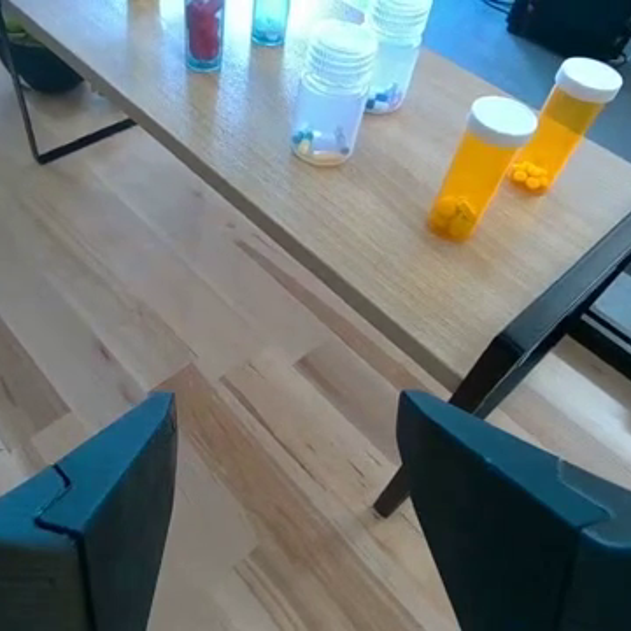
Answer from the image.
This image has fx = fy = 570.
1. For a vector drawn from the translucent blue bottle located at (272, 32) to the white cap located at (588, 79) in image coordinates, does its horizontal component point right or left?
right
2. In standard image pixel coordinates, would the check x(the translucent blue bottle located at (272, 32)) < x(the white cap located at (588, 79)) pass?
yes
